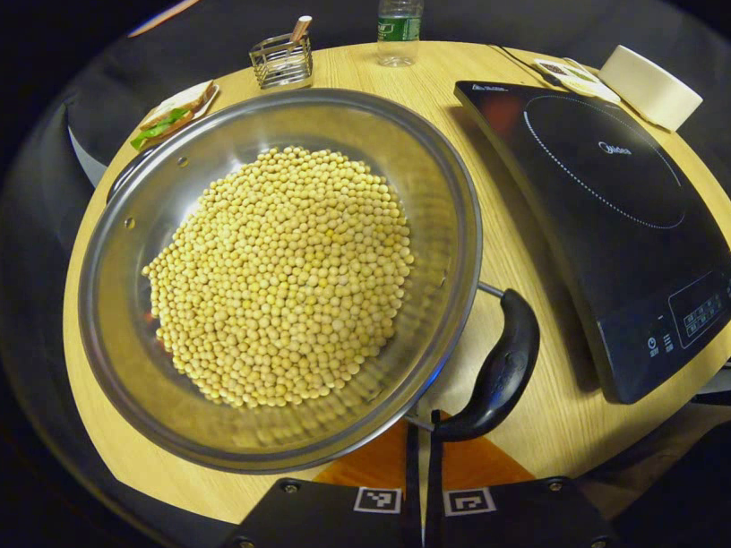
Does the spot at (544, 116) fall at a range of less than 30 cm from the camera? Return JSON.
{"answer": true}

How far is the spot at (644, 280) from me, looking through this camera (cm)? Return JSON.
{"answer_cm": 12.3}

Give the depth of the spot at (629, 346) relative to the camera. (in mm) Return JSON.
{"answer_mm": 112}

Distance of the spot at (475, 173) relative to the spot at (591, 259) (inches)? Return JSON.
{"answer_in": 5.3}

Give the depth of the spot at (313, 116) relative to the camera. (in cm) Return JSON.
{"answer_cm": 19.8}

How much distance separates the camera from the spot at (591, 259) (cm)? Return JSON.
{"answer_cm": 13.6}

